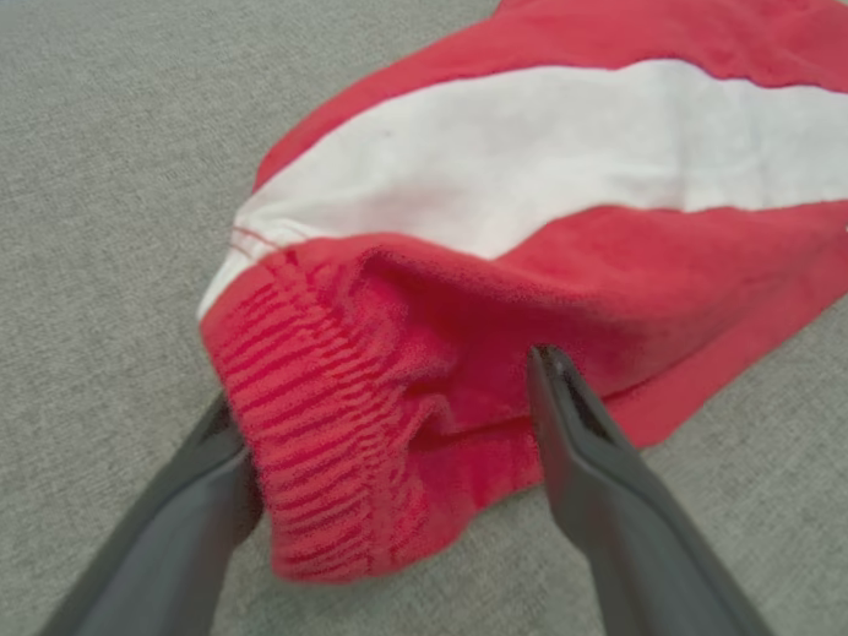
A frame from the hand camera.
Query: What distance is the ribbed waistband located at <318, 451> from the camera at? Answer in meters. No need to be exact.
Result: 0.09 meters or so.
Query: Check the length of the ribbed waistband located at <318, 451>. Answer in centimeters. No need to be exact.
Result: Around 5 centimeters long.
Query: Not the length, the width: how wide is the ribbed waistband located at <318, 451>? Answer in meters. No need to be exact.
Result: Maybe 0.02 meters.
